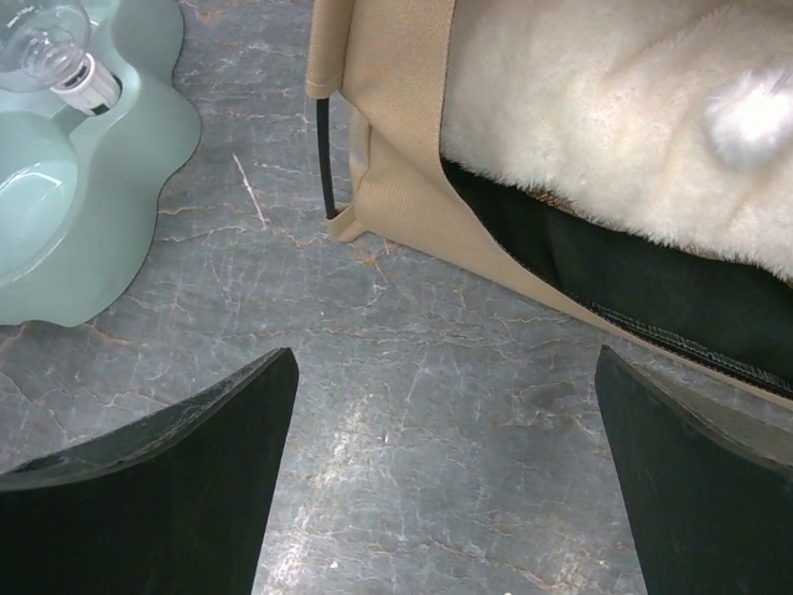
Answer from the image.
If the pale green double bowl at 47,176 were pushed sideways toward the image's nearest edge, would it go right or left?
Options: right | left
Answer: left
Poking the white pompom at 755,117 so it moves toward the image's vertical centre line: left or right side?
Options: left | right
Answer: right
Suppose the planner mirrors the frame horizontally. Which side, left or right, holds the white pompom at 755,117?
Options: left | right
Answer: left
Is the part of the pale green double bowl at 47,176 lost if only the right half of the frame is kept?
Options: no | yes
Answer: yes
